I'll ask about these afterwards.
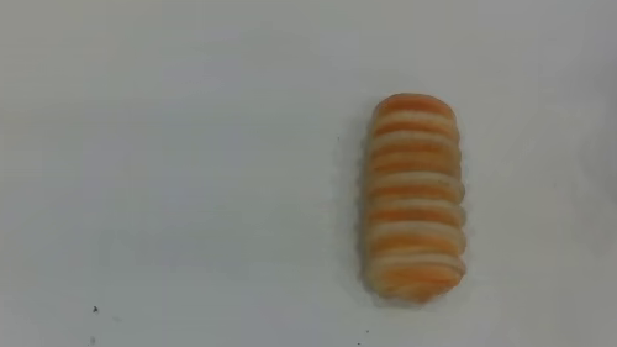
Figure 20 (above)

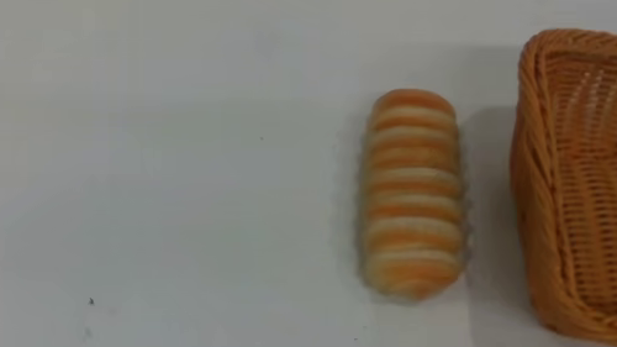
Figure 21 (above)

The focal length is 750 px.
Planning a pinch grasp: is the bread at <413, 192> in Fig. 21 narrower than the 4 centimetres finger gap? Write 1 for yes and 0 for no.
0
